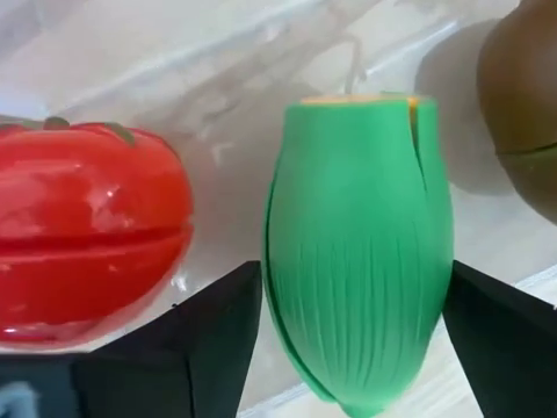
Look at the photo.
Vertical misalignment, gripper frame, to the glossy red tomato: how much and which way? In the wrist camera image, the vertical offset of the glossy red tomato from the gripper's pointing line is 1.4 inches up.
Right or left: which way to slide the gripper toward the glossy red tomato? The side of the gripper that the glossy red tomato is on is the left.
